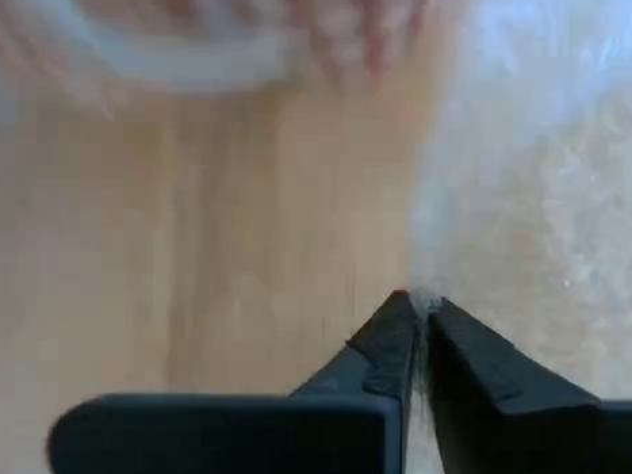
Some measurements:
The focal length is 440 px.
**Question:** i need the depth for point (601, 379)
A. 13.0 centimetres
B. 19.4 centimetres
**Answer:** A

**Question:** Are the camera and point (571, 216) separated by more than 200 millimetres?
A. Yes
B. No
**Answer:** B

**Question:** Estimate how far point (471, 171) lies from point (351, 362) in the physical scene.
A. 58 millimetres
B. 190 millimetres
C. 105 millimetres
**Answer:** C

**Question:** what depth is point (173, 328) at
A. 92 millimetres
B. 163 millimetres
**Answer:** B

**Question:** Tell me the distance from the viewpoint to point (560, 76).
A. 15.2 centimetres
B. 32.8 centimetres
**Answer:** A

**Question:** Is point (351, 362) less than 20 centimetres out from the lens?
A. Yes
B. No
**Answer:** A

